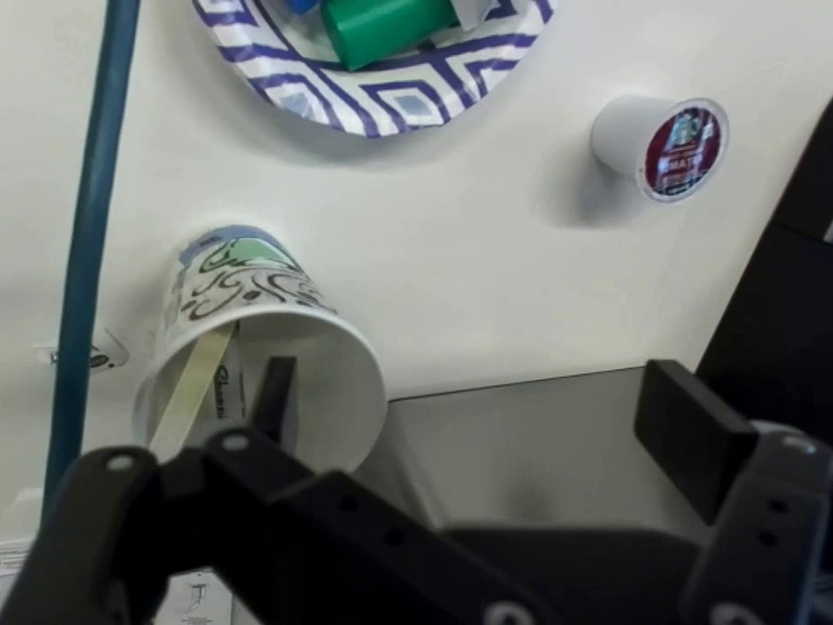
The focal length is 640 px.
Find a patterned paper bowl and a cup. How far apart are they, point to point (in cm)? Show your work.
Patterned paper bowl: pixel (394, 98), depth: about 26.3 cm
Cup: pixel (659, 135), depth: about 28.7 cm
Difference in the image plane: about 12.2 cm
Depth difference = 28.7 - 26.3 = 2.4 cm
Straight-line distance = sqrt(difference in the image plane^2 + depth difference^2) = sqrt(12.2^2 + 2.4^2) = 12.4 cm
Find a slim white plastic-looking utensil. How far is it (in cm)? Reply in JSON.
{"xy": [208, 350], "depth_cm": 21.9}
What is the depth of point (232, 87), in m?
0.270
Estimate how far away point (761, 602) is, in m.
0.071
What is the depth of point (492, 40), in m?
0.260
